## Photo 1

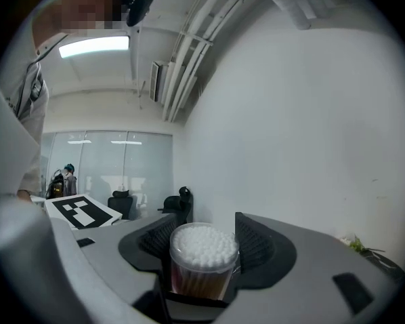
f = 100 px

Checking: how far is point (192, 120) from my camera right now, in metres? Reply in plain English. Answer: From where the picture was taken, point (192, 120) is about 2.11 m away.
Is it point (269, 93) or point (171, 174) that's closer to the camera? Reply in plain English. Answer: Comparing point (269, 93) with point (171, 174), the nearer to the camera is point (269, 93).
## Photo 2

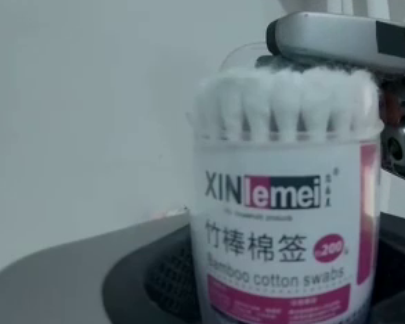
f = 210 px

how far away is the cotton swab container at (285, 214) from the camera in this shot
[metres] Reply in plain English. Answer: The z-distance from the camera to the cotton swab container at (285, 214) is 0.06 m.
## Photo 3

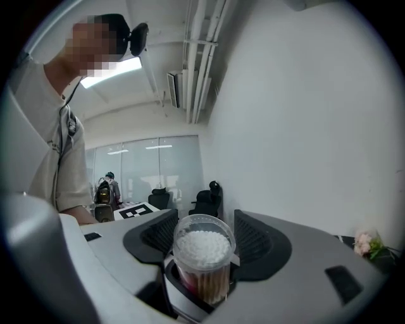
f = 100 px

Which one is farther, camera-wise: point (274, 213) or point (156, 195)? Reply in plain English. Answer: Of point (274, 213) and point (156, 195), the camera is farther from point (156, 195).
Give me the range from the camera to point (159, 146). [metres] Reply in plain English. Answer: In camera coordinates, point (159, 146) has a depth of 2.42 m.
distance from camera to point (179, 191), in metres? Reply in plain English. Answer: Point (179, 191) lies at roughly 2.32 m from the camera.
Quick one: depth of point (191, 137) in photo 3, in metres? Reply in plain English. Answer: The camera is separated from point (191, 137) in photo 3 by 2.62 m.
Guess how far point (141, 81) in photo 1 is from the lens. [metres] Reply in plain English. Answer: Point (141, 81) in photo 1 has a depth from the camera of 1.92 m.
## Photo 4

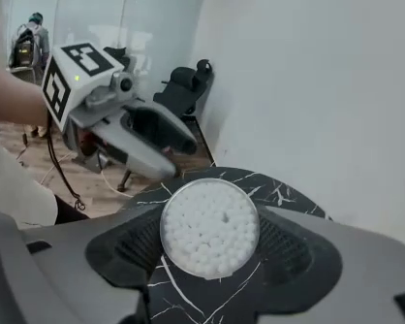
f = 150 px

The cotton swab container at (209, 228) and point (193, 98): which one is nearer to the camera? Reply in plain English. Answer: Checking the cotton swab container at (209, 228) against point (193, 98), the one with less depth is the cotton swab container at (209, 228).
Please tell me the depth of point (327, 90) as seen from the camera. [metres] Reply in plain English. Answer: Measured from the camera, point (327, 90) is 0.45 m away.
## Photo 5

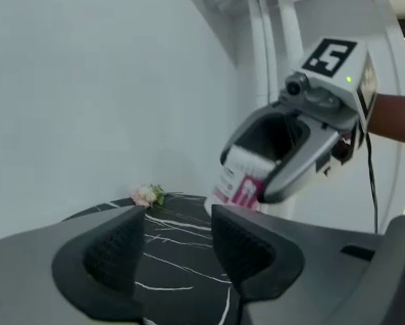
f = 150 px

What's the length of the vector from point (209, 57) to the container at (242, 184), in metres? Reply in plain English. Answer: Taking depth into account, point (209, 57) and the container at (242, 184) are 1.05 m apart.
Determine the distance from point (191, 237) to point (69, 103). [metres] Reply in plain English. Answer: Taking depth into account, point (191, 237) and point (69, 103) are 0.67 m apart.
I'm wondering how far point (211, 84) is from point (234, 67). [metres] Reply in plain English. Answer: The direct distance between point (234, 67) and point (211, 84) works out to 0.38 m.
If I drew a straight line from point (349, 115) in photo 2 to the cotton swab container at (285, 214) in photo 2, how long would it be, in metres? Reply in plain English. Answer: Point (349, 115) in photo 2 and the cotton swab container at (285, 214) in photo 2 are 0.04 m apart.
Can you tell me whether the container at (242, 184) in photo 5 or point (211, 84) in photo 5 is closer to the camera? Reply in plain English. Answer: Between the container at (242, 184) in photo 5 and point (211, 84) in photo 5, the one more in the foreground is the container at (242, 184) in photo 5.
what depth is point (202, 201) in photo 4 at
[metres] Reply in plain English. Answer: The image puts point (202, 201) in photo 4 at a depth of 0.09 m.
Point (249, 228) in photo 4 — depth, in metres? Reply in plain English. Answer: Judging by eye, point (249, 228) in photo 4 is 0.08 m from the camera.
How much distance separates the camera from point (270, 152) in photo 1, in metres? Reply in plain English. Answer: Measured from the camera, point (270, 152) in photo 1 is 0.62 m away.
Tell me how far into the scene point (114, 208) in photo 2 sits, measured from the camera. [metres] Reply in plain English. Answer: The image puts point (114, 208) in photo 2 at a depth of 0.69 m.
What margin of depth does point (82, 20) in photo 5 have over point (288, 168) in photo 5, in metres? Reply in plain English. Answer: Seen from the camera, point (82, 20) in photo 5 lies further off than point (288, 168) in photo 5 by about 0.22 m.
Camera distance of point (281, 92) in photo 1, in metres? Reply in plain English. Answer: Measured from the camera, point (281, 92) in photo 1 is 0.50 m away.
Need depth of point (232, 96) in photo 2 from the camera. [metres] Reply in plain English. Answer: The estimated depth of point (232, 96) in photo 2 from the camera is 0.06 m.
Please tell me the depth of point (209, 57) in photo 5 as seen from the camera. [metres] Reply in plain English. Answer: Point (209, 57) in photo 5 lies at roughly 0.91 m from the camera.
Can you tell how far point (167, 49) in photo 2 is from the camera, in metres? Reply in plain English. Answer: Point (167, 49) in photo 2 is at a depth of 0.68 m.
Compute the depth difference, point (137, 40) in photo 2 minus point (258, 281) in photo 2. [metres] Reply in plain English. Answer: Depth-wise, point (137, 40) in photo 2 exceeds point (258, 281) in photo 2 by 0.55 m.
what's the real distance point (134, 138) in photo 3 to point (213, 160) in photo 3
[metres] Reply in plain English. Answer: Straight-line distance, point (134, 138) in photo 3 to point (213, 160) in photo 3: 2.30 m.
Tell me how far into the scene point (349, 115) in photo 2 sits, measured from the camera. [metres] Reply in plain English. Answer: Point (349, 115) in photo 2 lies at roughly 0.05 m from the camera.
